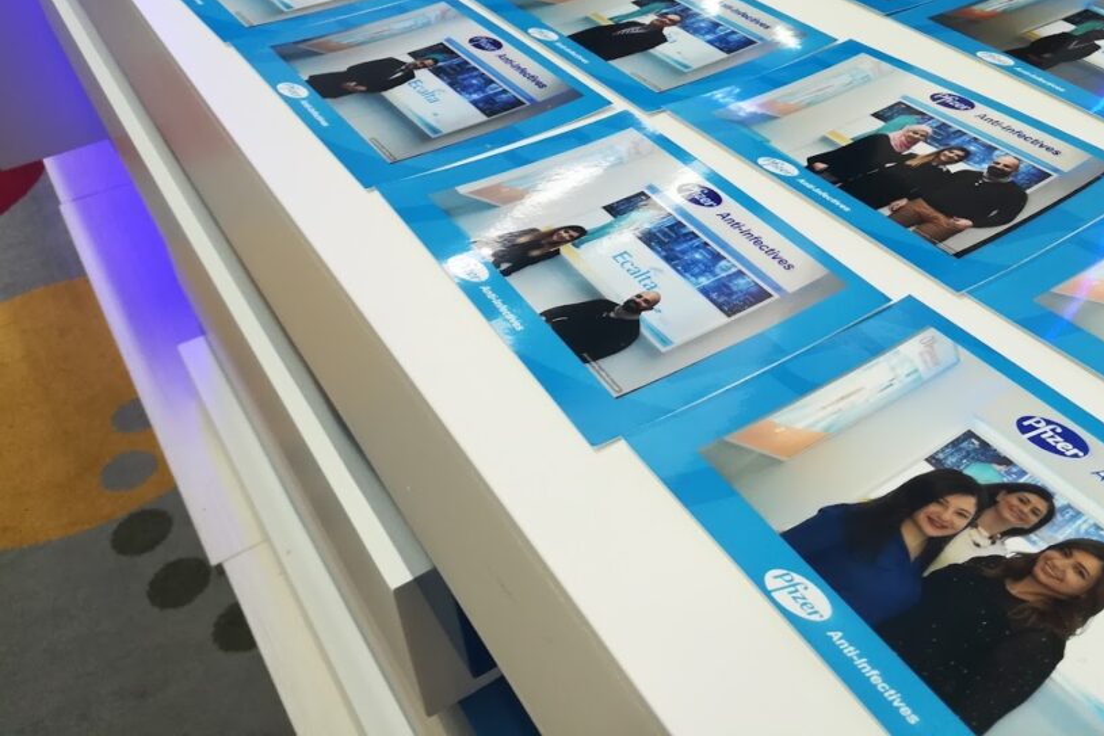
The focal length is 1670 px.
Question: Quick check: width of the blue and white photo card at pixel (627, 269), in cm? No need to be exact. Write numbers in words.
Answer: twelve centimetres

